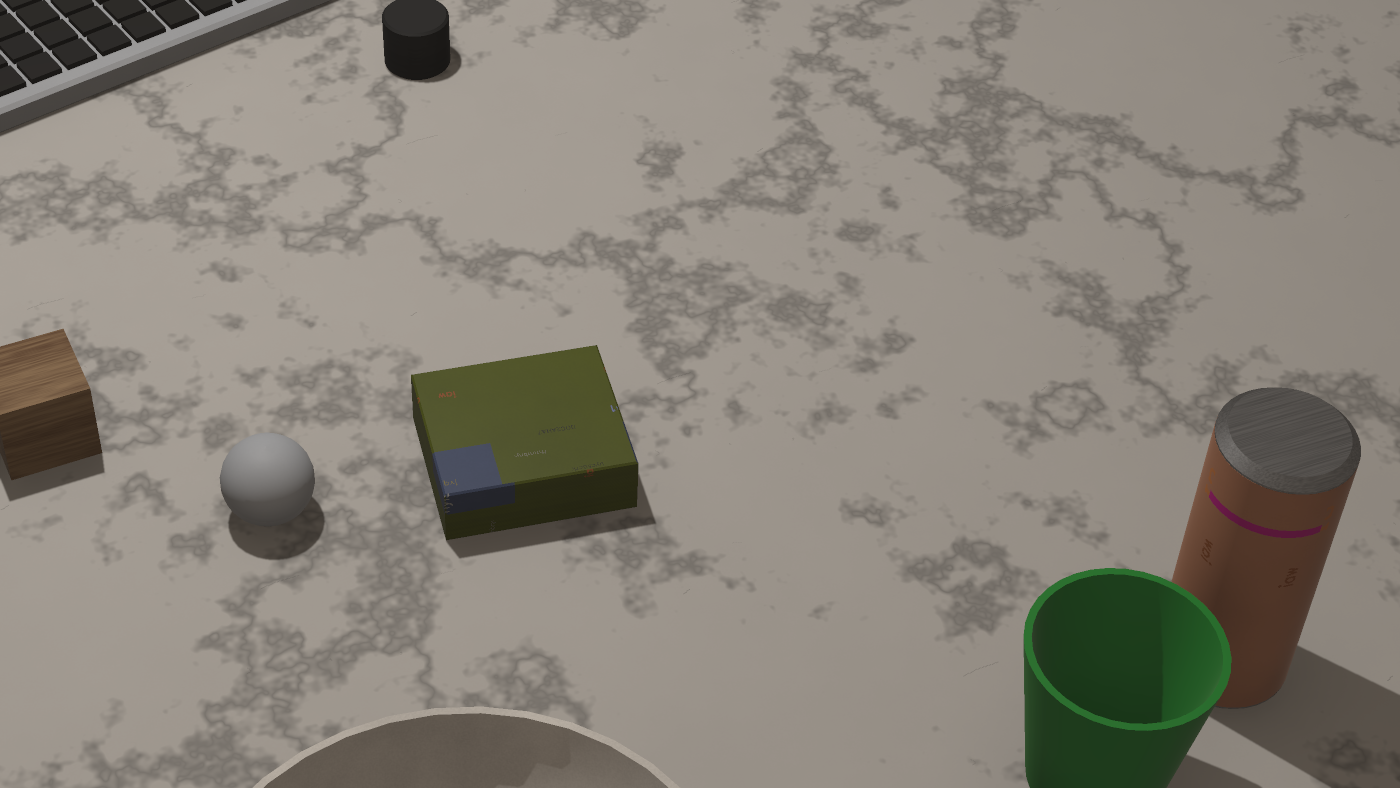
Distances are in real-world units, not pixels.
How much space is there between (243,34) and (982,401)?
431 millimetres

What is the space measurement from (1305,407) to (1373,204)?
32.4 cm

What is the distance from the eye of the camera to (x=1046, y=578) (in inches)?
40.15

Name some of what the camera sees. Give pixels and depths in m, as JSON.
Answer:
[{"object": "ball", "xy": [267, 479], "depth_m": 0.995}, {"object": "box", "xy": [523, 442], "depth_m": 1.022}]

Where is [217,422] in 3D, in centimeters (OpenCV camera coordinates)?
(-20.7, 1.2, 106.2)

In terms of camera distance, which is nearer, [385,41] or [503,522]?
[503,522]

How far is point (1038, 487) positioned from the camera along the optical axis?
41.56 inches

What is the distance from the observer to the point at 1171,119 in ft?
4.057

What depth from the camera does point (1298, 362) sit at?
1.117 m

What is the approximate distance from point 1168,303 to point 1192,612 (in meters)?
0.261

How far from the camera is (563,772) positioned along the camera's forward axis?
0.887 metres

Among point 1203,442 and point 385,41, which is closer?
point 1203,442

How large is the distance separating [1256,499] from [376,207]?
1.523 feet

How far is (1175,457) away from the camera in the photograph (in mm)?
1072

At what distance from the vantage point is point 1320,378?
111.0 centimetres

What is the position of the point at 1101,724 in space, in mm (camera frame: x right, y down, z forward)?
(141, 116, 871)

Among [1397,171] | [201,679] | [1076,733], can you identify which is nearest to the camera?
[1076,733]

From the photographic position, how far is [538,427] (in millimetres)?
1029
